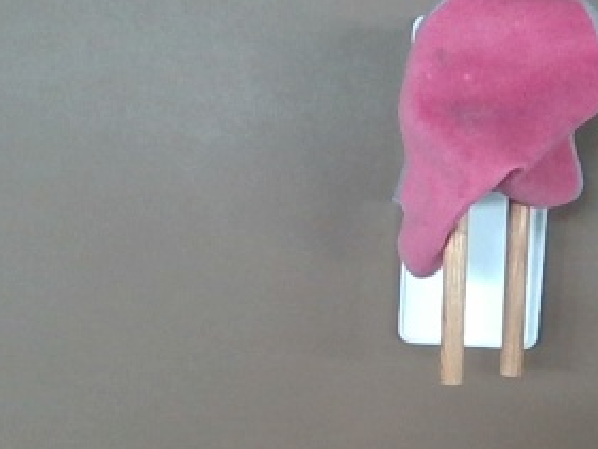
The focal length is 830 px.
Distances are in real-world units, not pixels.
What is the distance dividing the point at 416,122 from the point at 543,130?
0.241 feet

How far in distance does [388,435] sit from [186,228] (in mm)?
223

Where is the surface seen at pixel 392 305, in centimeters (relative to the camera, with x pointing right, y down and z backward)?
(7.2, 6.2, -62.9)

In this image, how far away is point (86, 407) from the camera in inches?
26.72

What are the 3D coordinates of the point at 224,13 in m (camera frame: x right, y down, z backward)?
(-0.051, -0.153, -0.641)

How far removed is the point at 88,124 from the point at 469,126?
323mm

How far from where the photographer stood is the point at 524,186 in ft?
1.57

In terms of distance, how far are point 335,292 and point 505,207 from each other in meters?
0.16

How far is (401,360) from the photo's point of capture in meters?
0.63

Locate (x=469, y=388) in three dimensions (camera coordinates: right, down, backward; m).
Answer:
(0.132, 0.127, -0.622)

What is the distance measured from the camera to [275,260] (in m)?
0.64

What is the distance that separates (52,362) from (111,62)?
23.6 cm

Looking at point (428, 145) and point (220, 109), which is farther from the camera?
point (220, 109)

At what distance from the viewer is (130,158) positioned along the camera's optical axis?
25.98 inches

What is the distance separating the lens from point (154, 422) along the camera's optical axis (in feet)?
2.20

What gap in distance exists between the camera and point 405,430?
0.63 m

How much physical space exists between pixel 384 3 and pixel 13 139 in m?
0.30

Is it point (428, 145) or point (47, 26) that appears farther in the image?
point (47, 26)

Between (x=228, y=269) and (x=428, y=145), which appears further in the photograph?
(x=228, y=269)

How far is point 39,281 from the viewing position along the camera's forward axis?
0.68m

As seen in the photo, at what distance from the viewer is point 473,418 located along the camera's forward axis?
2.043ft
